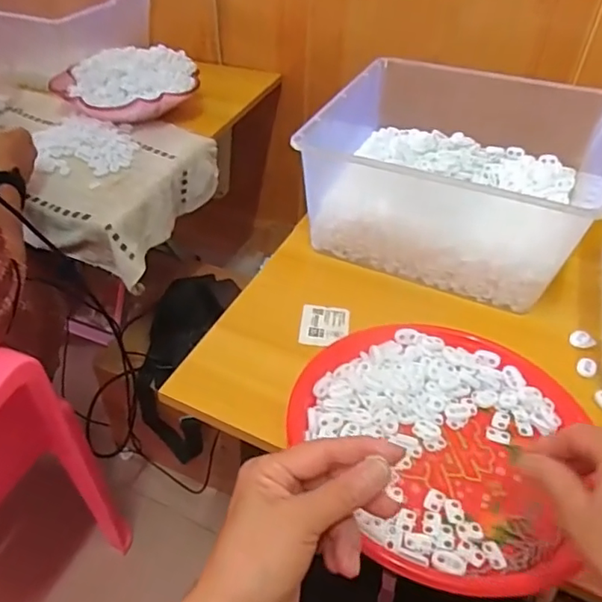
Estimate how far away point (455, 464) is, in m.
0.444
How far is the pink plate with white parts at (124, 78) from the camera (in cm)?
95.0
